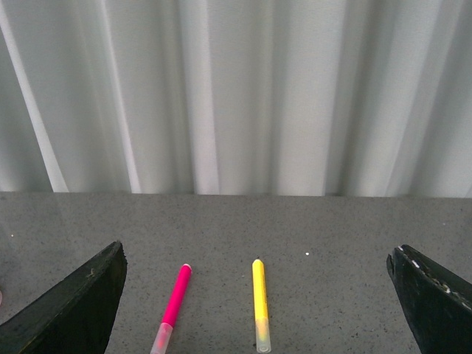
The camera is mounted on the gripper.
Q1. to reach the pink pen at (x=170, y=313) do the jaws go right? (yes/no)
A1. no

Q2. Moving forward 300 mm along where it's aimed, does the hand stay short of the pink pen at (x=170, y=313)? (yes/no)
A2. no

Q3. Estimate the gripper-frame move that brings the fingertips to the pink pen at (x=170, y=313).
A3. left 77 mm, then down 261 mm, then forward 175 mm

